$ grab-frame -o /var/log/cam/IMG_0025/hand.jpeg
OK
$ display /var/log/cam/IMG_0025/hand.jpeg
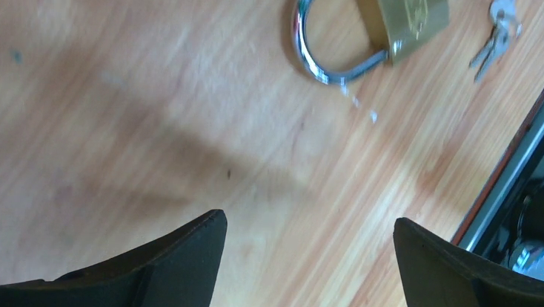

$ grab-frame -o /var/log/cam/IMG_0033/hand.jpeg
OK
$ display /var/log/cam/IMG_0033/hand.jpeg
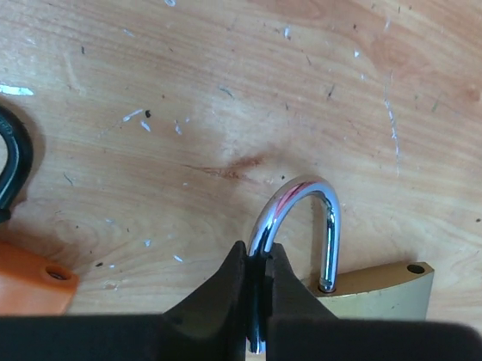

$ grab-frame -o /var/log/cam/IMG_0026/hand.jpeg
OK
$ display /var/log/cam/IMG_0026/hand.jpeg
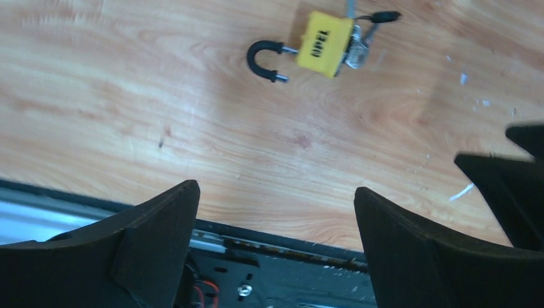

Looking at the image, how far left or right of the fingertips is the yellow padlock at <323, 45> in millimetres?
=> 37 mm right
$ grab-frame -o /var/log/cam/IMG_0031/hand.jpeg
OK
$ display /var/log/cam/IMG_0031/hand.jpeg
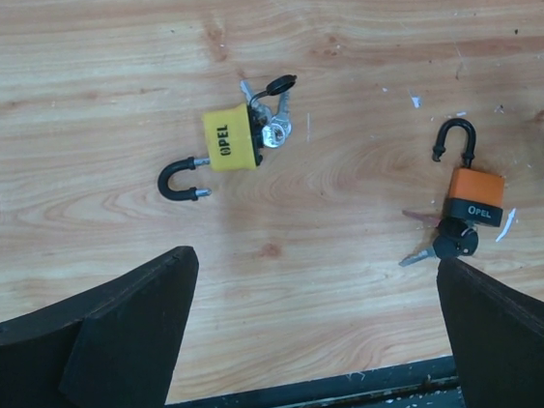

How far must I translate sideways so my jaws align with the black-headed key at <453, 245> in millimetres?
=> 110 mm right
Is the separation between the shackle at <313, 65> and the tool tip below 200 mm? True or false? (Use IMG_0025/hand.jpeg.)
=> true
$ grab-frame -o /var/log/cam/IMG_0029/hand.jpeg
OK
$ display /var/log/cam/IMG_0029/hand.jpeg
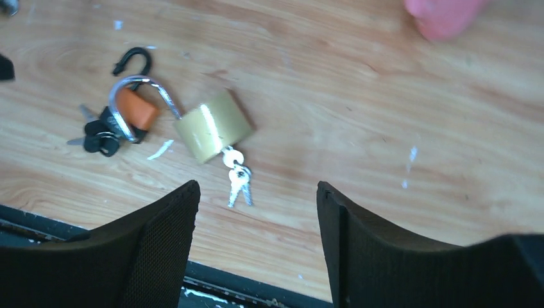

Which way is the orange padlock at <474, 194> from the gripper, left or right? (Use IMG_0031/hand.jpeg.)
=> right
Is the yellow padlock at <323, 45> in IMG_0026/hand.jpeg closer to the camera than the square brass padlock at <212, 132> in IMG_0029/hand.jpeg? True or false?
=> true
